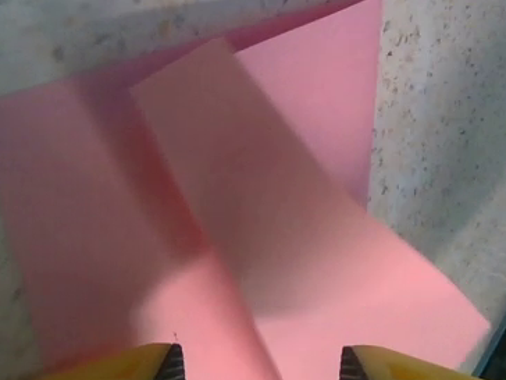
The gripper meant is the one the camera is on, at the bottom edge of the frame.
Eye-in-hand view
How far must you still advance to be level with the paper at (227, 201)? 0.02 m.
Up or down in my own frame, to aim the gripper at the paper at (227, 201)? Up.
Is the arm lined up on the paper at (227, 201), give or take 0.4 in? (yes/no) No.
